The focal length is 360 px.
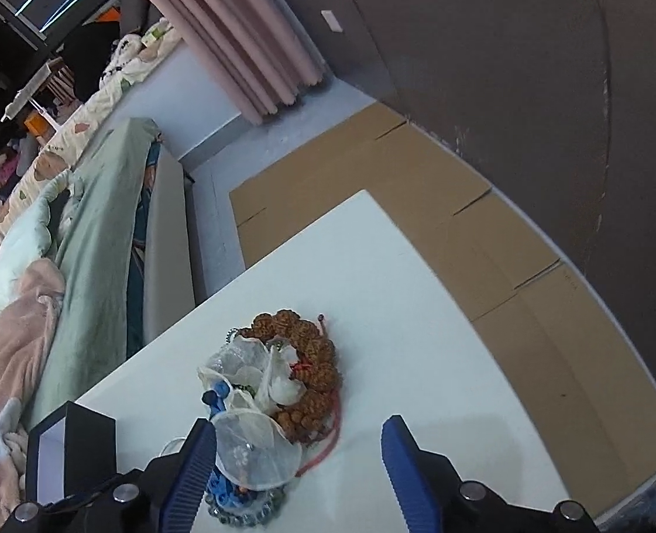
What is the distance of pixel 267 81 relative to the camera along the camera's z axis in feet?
4.730

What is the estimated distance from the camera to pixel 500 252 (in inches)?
28.42

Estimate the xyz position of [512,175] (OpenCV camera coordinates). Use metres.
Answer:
(0.410, -0.218, 0.714)

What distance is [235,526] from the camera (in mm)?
187

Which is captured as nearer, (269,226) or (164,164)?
(269,226)

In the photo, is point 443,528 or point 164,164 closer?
point 443,528

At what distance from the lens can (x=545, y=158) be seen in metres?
0.554

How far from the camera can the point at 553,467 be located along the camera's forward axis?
5.20 inches

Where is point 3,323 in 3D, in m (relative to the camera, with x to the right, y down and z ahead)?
(-0.630, 0.079, 0.482)

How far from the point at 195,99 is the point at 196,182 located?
1.367 ft

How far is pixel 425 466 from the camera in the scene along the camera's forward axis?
0.078 m

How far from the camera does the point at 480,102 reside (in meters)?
0.653

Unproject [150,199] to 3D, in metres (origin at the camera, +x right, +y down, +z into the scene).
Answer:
(-0.568, -0.237, 1.061)

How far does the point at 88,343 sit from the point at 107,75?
1.568 meters

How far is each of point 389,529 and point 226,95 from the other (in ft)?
5.815

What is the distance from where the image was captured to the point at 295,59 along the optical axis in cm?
142.4

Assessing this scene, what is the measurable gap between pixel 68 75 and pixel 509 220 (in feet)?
8.201

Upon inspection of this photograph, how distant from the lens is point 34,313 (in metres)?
0.520

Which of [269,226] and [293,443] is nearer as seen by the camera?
[293,443]

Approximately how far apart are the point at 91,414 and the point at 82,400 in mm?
103

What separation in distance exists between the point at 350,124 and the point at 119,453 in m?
1.274

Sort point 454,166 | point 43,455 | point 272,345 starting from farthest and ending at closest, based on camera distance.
point 454,166 → point 43,455 → point 272,345

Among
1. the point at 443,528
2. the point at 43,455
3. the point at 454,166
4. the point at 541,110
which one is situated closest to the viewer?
the point at 443,528
